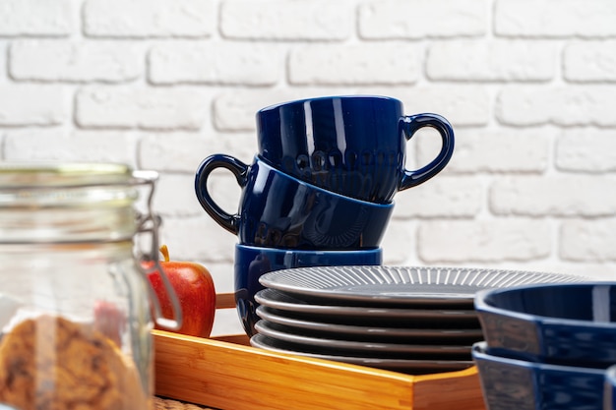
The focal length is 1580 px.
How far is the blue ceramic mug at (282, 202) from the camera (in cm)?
144.4
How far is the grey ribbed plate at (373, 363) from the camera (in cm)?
105.8
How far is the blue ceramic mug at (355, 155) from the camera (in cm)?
144.7
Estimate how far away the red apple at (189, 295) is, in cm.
147.5
